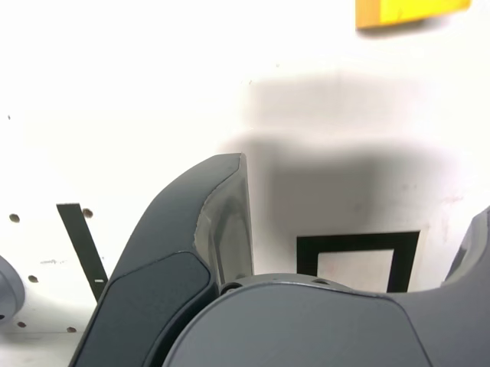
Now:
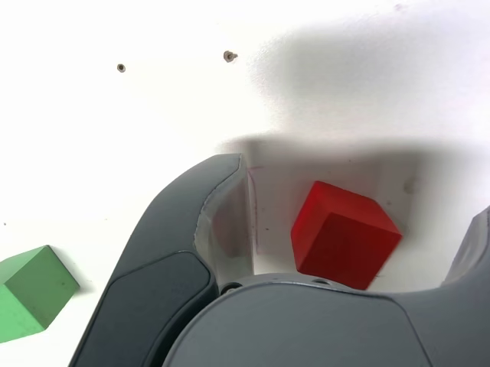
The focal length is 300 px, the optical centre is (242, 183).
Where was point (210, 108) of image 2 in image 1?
out of view
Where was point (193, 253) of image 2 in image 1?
on the gripper
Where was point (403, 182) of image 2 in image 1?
out of view
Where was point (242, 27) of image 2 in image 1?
out of view
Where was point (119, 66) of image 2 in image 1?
out of view
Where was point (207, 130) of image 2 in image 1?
out of view
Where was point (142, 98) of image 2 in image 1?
out of view
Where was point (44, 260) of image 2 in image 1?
out of view
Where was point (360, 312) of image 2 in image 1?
on the gripper
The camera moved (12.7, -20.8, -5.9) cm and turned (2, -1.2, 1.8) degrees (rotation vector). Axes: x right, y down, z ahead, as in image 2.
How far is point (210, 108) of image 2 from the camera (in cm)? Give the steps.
In image 1: out of view, so can't triangulate
Depth ≈ 16.4 cm
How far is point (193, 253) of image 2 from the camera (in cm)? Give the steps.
In image 1: it moves with the camera, so can't triangulate
Depth ≈ 7.5 cm
